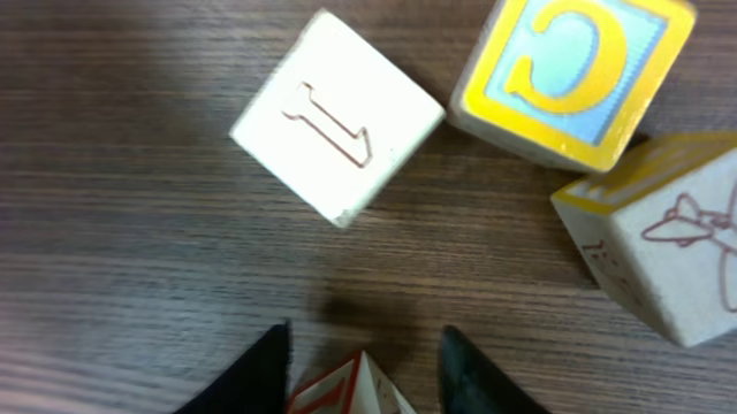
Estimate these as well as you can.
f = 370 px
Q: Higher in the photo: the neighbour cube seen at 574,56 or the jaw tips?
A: In the photo, the neighbour cube seen at 574,56 appears higher than the jaw tips.
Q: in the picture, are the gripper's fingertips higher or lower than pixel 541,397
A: The gripper's fingertips are higher in the picture.
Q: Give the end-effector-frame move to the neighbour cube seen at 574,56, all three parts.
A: 1.4 inches right, 2.7 inches up and 0.2 inches back to get there.
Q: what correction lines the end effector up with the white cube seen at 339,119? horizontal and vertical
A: You'd go 0.2 inches left and 2.2 inches up.
